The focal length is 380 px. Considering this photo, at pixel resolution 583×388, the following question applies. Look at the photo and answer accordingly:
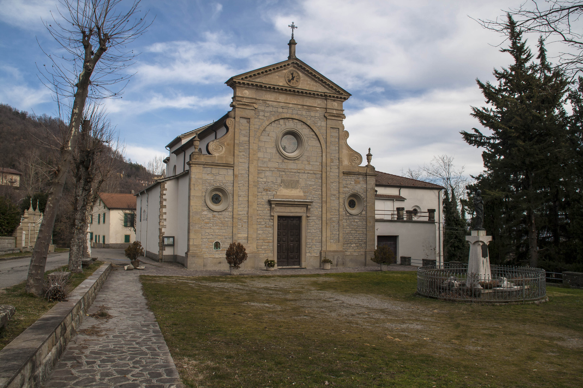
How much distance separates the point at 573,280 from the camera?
652 inches

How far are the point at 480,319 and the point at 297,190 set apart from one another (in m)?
14.2

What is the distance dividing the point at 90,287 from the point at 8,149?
70.7 m

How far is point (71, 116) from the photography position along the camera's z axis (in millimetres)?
8438

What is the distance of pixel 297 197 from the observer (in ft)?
73.4

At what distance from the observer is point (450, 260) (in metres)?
32.5

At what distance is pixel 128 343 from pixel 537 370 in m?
6.45

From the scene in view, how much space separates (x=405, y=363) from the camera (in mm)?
5785

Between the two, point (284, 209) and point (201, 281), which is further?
point (284, 209)

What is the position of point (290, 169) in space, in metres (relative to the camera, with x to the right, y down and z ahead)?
(-0.03, -1.46, 22.48)

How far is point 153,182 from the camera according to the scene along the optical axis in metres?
26.4

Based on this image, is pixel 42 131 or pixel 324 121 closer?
pixel 42 131

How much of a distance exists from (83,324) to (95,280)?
3.68m

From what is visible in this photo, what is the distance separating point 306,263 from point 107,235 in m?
37.4

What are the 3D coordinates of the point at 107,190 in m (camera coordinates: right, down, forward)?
(-29.80, -0.57, 61.28)

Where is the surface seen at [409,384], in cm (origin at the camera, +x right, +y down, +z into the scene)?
(152, 247, 491)

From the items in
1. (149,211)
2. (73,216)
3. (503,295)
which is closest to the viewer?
(503,295)

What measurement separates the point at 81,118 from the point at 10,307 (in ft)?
19.0

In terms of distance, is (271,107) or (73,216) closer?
(73,216)

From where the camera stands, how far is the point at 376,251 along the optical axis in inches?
872

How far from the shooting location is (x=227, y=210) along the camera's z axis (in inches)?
822

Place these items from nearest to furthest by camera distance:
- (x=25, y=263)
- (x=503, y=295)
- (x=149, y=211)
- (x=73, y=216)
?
(x=503, y=295) < (x=73, y=216) < (x=25, y=263) < (x=149, y=211)

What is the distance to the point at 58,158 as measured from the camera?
11.3 meters
